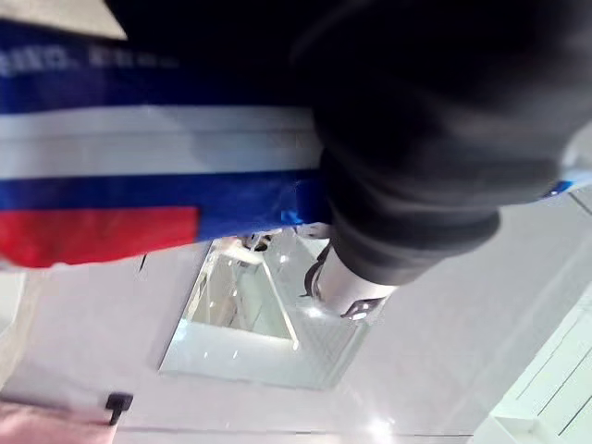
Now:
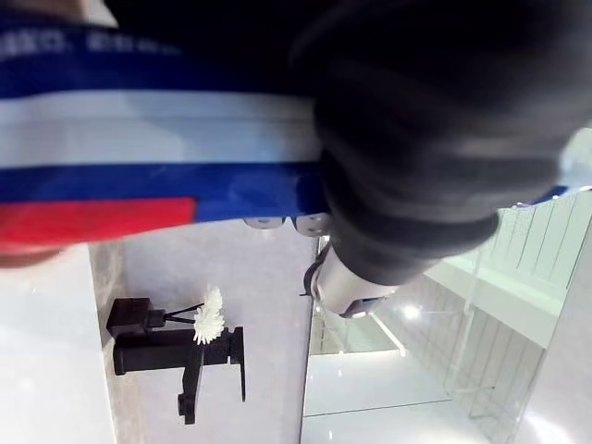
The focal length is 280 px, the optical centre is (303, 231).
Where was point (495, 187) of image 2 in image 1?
on the gripper
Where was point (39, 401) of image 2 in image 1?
out of view
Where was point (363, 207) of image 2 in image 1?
on the gripper
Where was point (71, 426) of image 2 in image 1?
out of view
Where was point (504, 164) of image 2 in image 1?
on the gripper
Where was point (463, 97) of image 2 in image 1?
on the gripper
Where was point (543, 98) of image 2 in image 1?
on the gripper
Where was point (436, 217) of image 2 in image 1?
on the gripper
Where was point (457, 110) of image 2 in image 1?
on the gripper
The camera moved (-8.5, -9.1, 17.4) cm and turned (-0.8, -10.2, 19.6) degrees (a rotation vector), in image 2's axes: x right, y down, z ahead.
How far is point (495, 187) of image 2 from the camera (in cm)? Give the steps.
Same point in image 1: it moves with the camera, so can't triangulate
Depth by eye ~ 5.9 cm
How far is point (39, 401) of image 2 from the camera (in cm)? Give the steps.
Same point in image 1: out of view, so can't triangulate
Depth by eye ~ 28.3 cm
